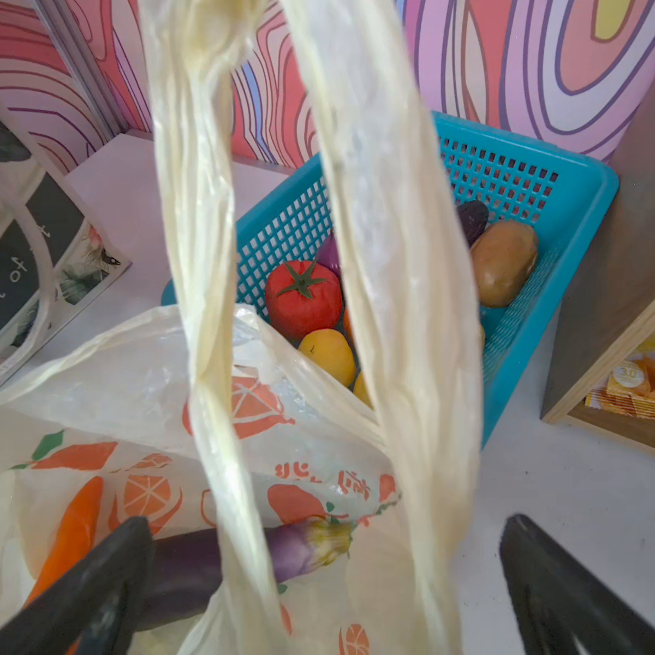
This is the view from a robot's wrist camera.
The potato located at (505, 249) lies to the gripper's right.
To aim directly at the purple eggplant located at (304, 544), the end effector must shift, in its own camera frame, down.
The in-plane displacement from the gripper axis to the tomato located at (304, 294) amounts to 16 millimetres left and 40 millimetres down.
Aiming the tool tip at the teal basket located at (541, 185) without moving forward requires 225 millimetres right and 40 millimetres up.
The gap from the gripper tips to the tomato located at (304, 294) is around 257 millimetres.
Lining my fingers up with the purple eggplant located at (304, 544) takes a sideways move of 12 millimetres left.
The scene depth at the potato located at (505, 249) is 356 millimetres.
